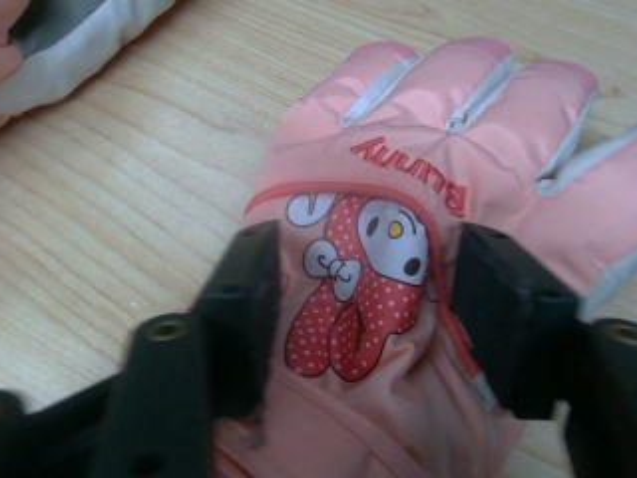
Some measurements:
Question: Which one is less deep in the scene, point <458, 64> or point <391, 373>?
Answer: point <391, 373>

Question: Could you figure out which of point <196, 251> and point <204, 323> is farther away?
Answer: point <196, 251>

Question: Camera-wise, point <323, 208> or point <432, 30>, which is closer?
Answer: point <323, 208>

